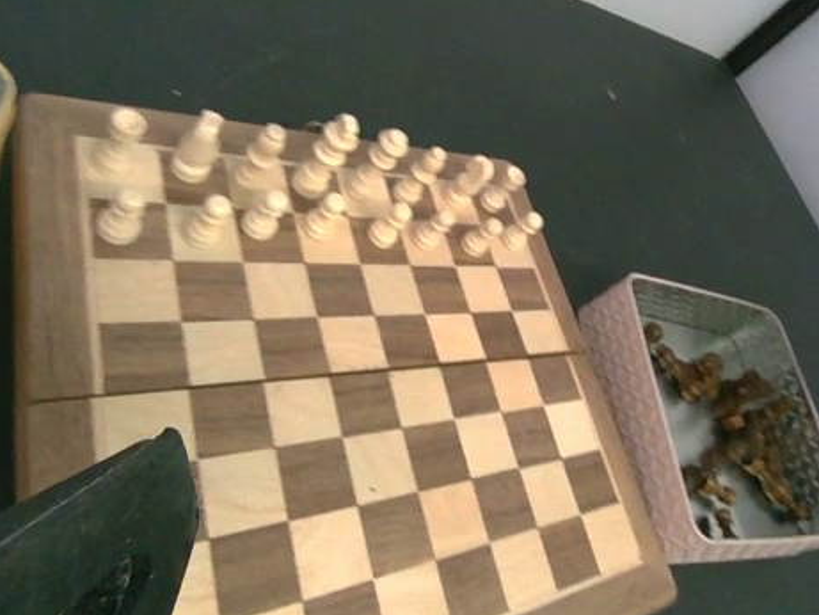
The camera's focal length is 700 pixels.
how far is the board seen at (420,495) off the gripper centerline, left or right? -> left by 4.4 cm
how far is the dark square seen at (253,564) off the gripper centerline, left or right? -> left by 9.8 cm
Looking through the wrist camera, do I go up or down to face the dark square seen at (253,564) head-on? -> down
I'm the arm. In my wrist camera, how far is the board seen at (420,495) above or below where I'm pointing? -> down by 16.7 cm
What is the forward (approach-axis) distance from the jaw tips to the board seen at (420,495)? -> 16.1 cm
